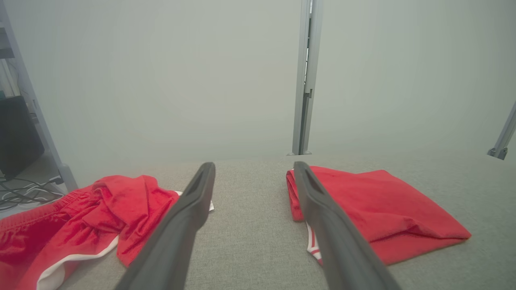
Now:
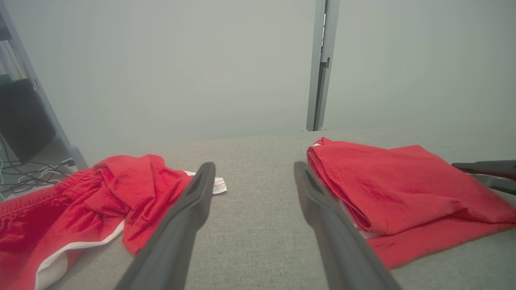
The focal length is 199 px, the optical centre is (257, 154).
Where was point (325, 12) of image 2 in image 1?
[308, 47]
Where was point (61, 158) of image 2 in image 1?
[48, 176]
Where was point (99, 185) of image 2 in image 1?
[96, 203]
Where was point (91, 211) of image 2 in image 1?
[88, 226]
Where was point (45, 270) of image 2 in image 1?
[45, 279]
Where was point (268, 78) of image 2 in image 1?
[257, 105]
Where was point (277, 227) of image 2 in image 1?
[257, 242]
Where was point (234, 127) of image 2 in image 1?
[224, 150]
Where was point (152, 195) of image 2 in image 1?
[146, 212]
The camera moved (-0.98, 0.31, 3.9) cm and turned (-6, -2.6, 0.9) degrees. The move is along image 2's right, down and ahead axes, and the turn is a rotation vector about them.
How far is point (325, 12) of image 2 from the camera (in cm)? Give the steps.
Same point in image 1: (308, 47)
Lens distortion: small
Without the rotation = (308, 47) rotated by (6, 2.6, -0.9) degrees = (320, 16)
Disparity in x = 320 − 325 = -5 px, too small to triangulate
Estimated depth ≈ 60.1 cm
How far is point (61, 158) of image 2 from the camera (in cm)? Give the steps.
Same point in image 1: (48, 176)
Lens distortion: too large to triangulate
Estimated depth ≈ 120.7 cm
